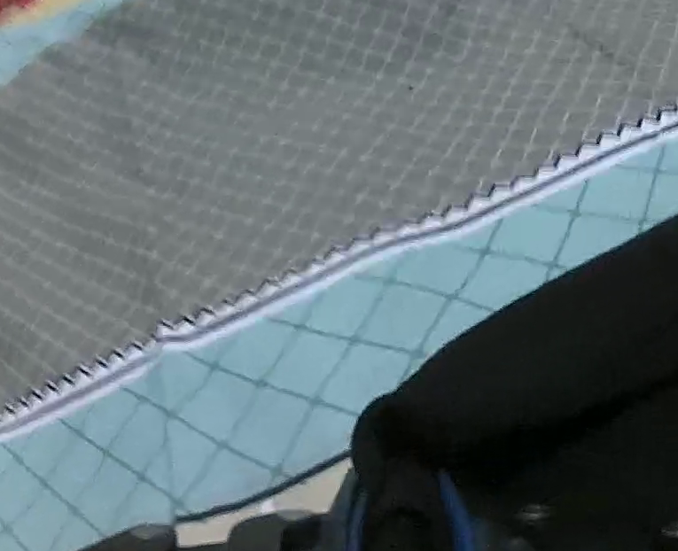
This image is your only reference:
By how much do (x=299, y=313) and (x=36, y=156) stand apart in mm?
251

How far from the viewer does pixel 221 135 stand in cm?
36.4

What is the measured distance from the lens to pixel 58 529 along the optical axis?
8.97 inches

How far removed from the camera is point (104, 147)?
38.6 centimetres

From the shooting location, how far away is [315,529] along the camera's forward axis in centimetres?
9.9

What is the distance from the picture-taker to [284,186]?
32.0 centimetres

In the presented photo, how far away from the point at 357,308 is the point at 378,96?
146 mm

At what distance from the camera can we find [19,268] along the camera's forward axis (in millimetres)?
359

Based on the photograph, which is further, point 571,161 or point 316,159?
point 316,159

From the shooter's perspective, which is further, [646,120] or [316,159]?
[316,159]

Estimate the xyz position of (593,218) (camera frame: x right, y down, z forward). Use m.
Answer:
(0.091, -0.022, 0.227)

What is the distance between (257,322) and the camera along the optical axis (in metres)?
0.26

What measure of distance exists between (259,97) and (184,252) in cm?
11.0

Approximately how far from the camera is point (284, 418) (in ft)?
0.72

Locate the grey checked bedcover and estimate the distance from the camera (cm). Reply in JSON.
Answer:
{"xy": [307, 75], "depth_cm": 37.4}

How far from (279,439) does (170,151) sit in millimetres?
215

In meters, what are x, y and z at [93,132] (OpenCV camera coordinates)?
(-0.156, -0.092, 0.394)

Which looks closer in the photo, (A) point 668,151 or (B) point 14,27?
(A) point 668,151
